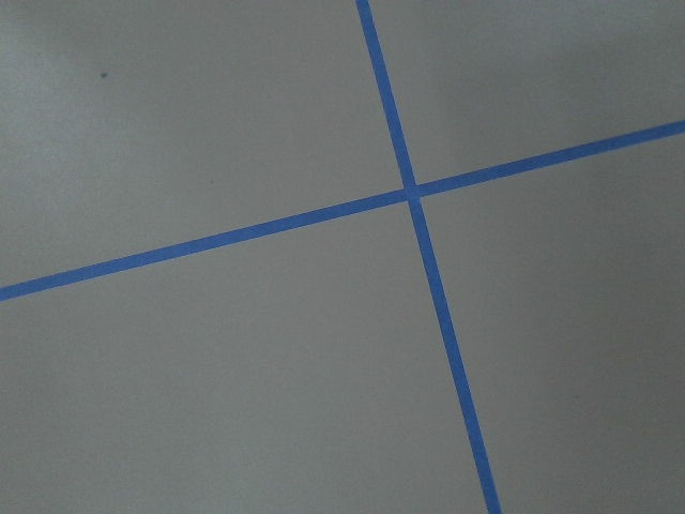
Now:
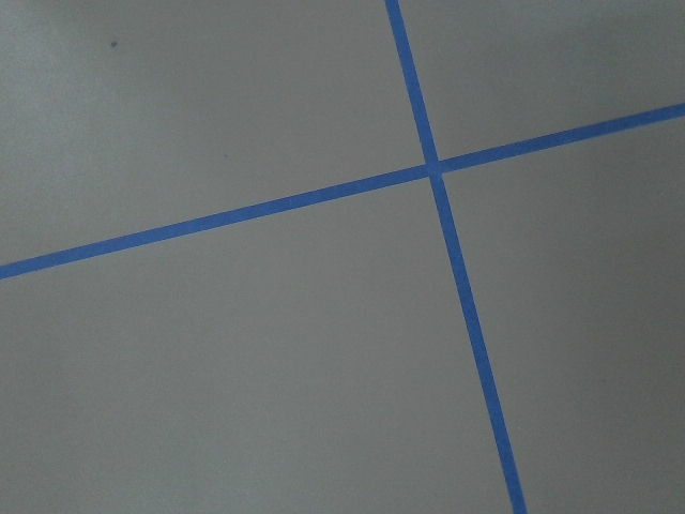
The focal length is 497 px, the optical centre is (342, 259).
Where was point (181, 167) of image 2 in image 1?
[168, 193]
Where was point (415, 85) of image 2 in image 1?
[393, 112]
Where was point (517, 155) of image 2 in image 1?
[492, 179]
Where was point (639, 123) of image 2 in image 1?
[609, 148]
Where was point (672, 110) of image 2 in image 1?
[641, 135]
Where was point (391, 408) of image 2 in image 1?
[372, 426]
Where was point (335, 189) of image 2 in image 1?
[317, 213]
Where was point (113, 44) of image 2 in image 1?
[104, 75]
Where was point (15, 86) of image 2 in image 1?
[8, 116]
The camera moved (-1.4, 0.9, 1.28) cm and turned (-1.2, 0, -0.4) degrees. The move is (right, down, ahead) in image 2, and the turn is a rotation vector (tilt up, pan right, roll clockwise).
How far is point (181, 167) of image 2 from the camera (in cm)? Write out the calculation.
Same point in image 1: (168, 193)
Lens distortion: small
With the camera's turn undone = (168, 193) rotated by (1.2, 0, 0.4) degrees = (168, 181)
Disparity in y = 181 − 167 = 14 px
Pixels from centre = 181 − 259 = -78 px
Depth = (focal length × move down − pixels from centre × move ahead) / disparity = (497 × 0.9 − (-78) × 1.28) / 14 = (447.3 − (-99.84)) / 14 = 547.14 / 14 = 39.1 cm
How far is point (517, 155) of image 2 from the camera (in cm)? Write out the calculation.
Same point in image 1: (492, 179)
Lens distortion: small
With the camera's turn undone = (492, 179) rotated by (1.2, 0, 0.4) degrees = (493, 169)
Disparity in x = 493 − 517 = -24 px
Pixels from centre = 493 − 342 = 151 px
Depth = (focal length × move right − pixels from centre × move ahead) / disparity = (497 × (-1.4) − 151 × 1.28) / (-24) = (-695.8 − 193.28) / (-24) = -889.08 / (-24) = 37.0 cm
